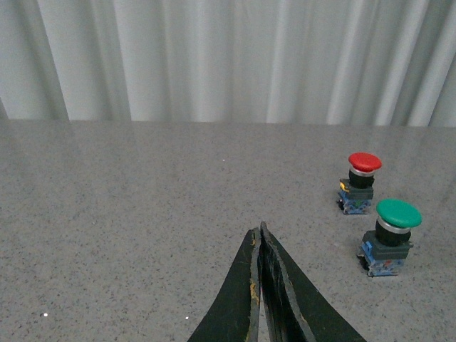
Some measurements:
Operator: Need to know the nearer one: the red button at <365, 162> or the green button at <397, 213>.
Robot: The green button.
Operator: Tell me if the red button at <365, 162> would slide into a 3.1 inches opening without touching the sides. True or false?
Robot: True.
